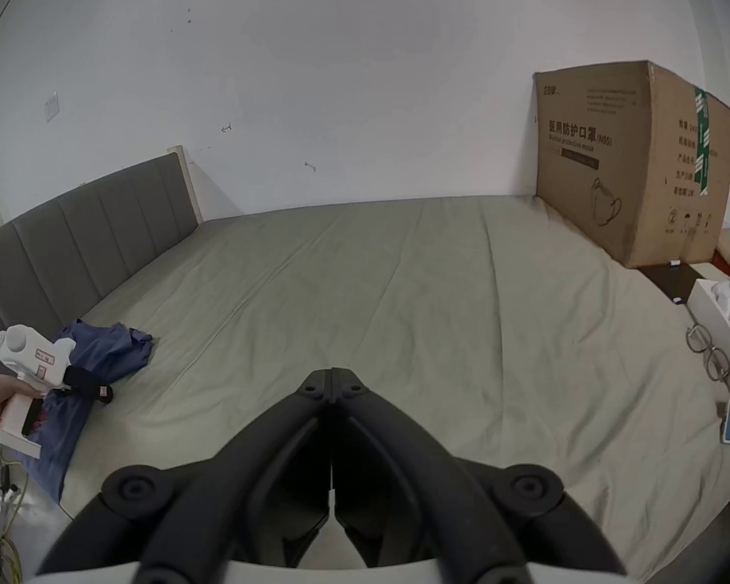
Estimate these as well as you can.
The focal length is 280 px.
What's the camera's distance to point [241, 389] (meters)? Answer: 0.380
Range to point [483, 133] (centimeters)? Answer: 90.5
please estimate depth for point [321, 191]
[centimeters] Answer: 108.2
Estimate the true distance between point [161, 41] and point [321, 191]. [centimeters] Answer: 105.7
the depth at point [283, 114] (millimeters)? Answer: 906
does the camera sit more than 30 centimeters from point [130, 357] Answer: yes
